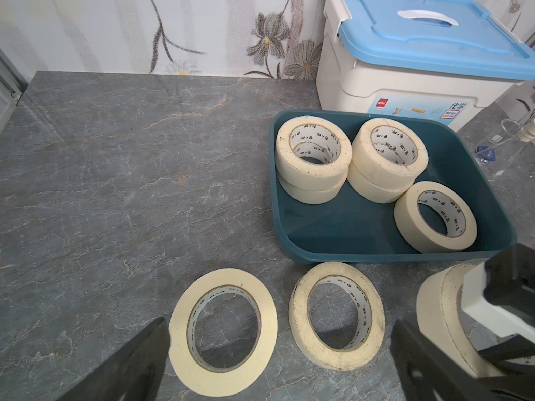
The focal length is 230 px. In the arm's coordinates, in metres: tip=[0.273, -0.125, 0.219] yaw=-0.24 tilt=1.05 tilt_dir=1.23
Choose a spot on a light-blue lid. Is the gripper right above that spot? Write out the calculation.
Light-blue lid: pixel (441, 45)
Spot straight below the gripper: (250, 348)
Gap right in the picture ≈ 0.255 m
Gap up in the picture ≈ 0.362 m
Picture right, in the arm's axes = (cos(yaw), sin(yaw)) = (cos(-0.24), sin(-0.24)) = (0.971, -0.238)
Picture up, in the arm's axes = (-sin(yaw), cos(yaw)) = (0.238, 0.971)
Move = gap right × picture right + gap up × picture up = 0.255 × (0.971, -0.238) + 0.362 × (0.238, 0.971) = (0.334, 0.291) m
New position = tip + move = (0.273, -0.125) + (0.334, 0.291) = (0.607, 0.166) m
Length of the move = √(0.334² + 0.291²) = 0.443 m
Lined up (within 0.02 m)? 0.443 ≥ 0.02, so no
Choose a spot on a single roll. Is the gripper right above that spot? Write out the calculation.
Single roll: pixel (405, 219)
Spot straight below the gripper: (250, 348)
Gap right in the picture ≈ 0.235 m
Gap up in the picture ≈ 0.164 m
Picture right, in the arm's axes = (cos(yaw), sin(yaw)) = (cos(-0.24), sin(-0.24)) = (0.971, -0.238)
Picture up, in the arm's axes = (-sin(yaw), cos(yaw)) = (0.238, 0.971)
Move = gap right × picture right + gap up × picture up = 0.235 × (0.971, -0.238) + 0.164 × (0.238, 0.971) = (0.267, 0.103) m
New position = tip + move = (0.273, -0.125) + (0.267, 0.103) = (0.540, -0.022) m
Length of the move = √(0.267² + 0.103²) = 0.286 m
Lined up (within 0.02 m)? 0.286 ≥ 0.02, so no
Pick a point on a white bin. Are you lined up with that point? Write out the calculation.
White bin: pixel (387, 81)
Spot straight below the gripper: (250, 348)
Gap right in the picture ≈ 0.189 m
Gap up in the picture ≈ 0.334 m
Picture right, in the arm's axes = (cos(yaw), sin(yaw)) = (cos(-0.24), sin(-0.24)) = (0.971, -0.238)
Picture up, in the arm's axes = (-sin(yaw), cos(yaw)) = (0.238, 0.971)
Move = gap right × picture right + gap up × picture up = 0.189 × (0.971, -0.238) + 0.334 × (0.238, 0.971) = (0.263, 0.279) m
New position = tip + move = (0.273, -0.125) + (0.263, 0.279) = (0.536, 0.154) m
Length of the move = √(0.263² + 0.279²) = 0.383 m
Lined up (within 0.02 m)? 0.383 ≥ 0.02, so no
